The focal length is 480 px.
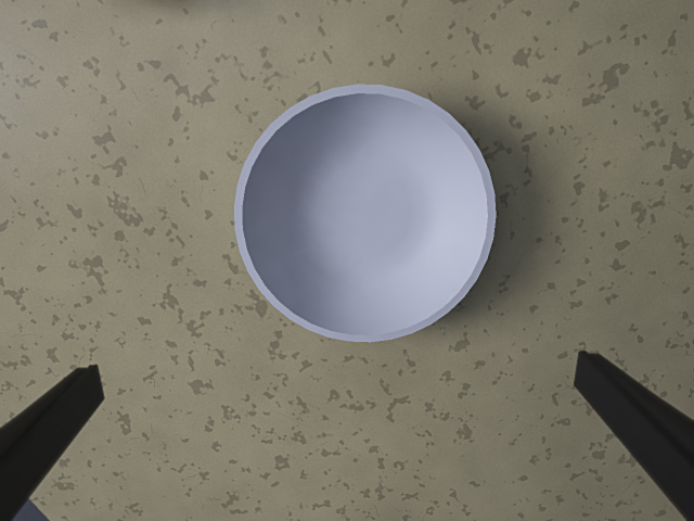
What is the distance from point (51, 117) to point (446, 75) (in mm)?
158

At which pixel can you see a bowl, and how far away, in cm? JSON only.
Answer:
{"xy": [364, 213], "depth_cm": 19.8}

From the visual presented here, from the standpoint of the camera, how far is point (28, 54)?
0.187m

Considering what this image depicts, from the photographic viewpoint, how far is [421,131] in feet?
0.588

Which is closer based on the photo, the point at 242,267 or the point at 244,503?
the point at 242,267

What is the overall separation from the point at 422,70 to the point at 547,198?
0.238ft

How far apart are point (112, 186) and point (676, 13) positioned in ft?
0.751

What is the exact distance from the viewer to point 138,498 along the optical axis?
24.5 centimetres

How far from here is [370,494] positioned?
9.50 inches

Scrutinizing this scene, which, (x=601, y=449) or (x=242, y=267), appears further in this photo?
(x=601, y=449)

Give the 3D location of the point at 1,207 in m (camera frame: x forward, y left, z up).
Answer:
(0.205, 0.147, 0.022)

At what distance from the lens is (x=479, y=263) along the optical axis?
0.182 metres

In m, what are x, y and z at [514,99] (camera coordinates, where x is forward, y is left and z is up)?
(0.188, -0.065, 0.063)

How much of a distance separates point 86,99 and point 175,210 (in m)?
0.054

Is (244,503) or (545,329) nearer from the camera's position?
(545,329)

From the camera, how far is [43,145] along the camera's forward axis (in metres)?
0.197

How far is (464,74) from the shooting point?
0.186m

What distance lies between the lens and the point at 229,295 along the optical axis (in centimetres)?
21.3
